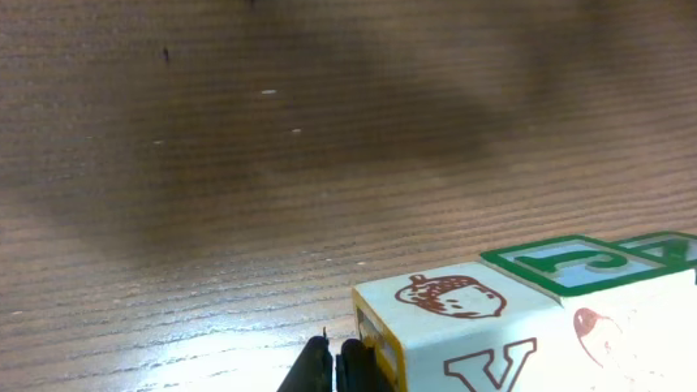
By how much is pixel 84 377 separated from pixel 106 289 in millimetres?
31

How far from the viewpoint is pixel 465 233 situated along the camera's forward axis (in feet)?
0.60

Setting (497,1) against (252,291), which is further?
(497,1)

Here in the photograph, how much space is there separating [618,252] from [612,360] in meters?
0.03

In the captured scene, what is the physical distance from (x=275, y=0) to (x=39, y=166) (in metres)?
0.10

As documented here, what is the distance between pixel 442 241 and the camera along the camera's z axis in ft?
0.59

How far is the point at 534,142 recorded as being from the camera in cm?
19.2

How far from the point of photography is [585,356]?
87 mm

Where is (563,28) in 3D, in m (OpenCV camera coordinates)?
(0.098, -0.076, 0.196)

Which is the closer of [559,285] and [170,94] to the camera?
[559,285]

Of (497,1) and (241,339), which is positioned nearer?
(241,339)

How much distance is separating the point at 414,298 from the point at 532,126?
132 millimetres

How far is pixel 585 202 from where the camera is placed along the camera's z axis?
0.653ft

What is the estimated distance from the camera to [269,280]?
16.0cm

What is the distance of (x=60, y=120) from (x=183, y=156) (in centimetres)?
4.1

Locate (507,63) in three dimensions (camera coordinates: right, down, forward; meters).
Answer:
(0.069, -0.058, 0.188)

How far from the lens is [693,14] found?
0.22 meters

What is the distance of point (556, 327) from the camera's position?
0.08m

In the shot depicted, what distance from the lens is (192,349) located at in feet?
0.50

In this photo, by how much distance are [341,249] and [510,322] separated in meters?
0.09

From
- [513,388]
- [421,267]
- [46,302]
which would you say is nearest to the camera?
[513,388]

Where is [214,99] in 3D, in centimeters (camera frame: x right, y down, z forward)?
(-4.9, -3.5, 15.5)

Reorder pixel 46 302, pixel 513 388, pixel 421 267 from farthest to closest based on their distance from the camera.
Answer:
pixel 421 267 > pixel 46 302 > pixel 513 388
